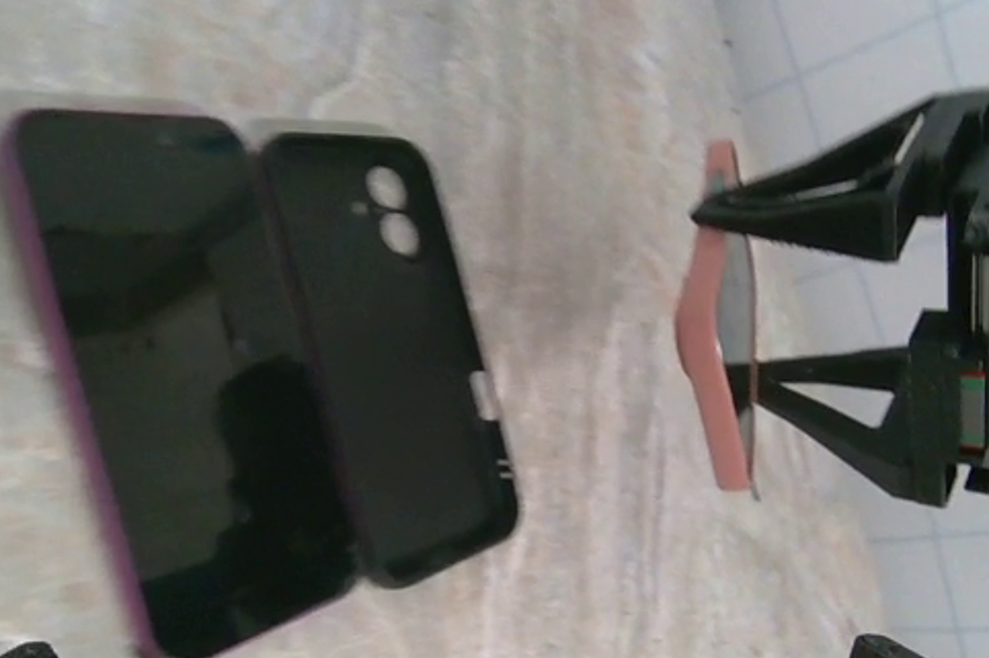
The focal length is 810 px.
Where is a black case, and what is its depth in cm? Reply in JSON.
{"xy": [392, 355], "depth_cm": 27.4}
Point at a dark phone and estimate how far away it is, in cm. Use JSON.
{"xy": [175, 384], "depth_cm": 21.4}
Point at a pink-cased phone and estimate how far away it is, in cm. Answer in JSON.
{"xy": [727, 322], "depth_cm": 26.4}
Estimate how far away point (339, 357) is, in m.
0.257
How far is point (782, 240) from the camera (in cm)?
25.0
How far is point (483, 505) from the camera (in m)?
0.289
